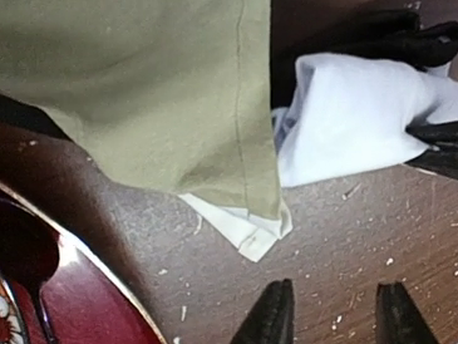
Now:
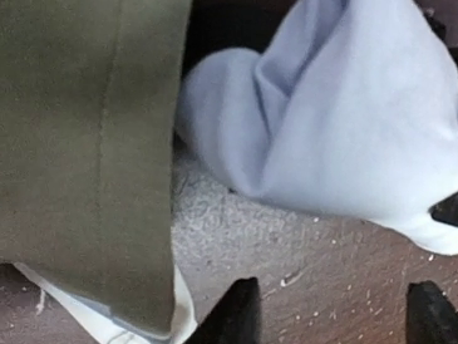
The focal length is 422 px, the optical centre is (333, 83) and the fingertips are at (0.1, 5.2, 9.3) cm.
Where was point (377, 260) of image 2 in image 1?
[409, 178]
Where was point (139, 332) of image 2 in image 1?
[264, 222]
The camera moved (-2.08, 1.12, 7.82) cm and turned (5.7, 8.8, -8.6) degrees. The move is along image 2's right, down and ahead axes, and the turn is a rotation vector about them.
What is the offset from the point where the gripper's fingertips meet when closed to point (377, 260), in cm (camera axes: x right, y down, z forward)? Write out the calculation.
In image 1: (409, 178)
Lens distortion: large, but it has little effect on this depth
Corrected for the turn = (409, 178) rotated by (-5.7, -8.8, 8.6) degrees = (326, 227)
Shift in x = 326 - 377 = -51 px
Pixels from centre = 326 - 333 = -7 px
Depth = (focal length * move right - pixels from centre * move ahead) / shift = (422 * (-2.08) - (-7) * 7.82) / (-51) = (-877.76 - (-54.74)) / (-51) = -823.02 / (-51) = 16.1 cm
Right of the camera: about 1.8 cm
Down from the camera: about 7.2 cm
From the fingertips = (right, down, depth) - fingertips = (1.8, 7.2, 16.1) - (0.1, 5.2, 9.3) = (1.7, 2.0, 6.8) cm
Between the fingers? no
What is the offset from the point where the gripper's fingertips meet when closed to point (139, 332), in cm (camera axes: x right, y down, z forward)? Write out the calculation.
In image 1: (264, 222)
Lens distortion: too large to triangulate
Estimated depth: about 7.7 cm
Right of the camera: about -4.3 cm
Down from the camera: about 5.6 cm
From the fingertips = (right, down, depth) - fingertips = (-4.3, 5.6, 7.7) - (0.1, 5.2, 9.3) = (-4.4, 0.4, -1.6) cm
Between the fingers? maybe
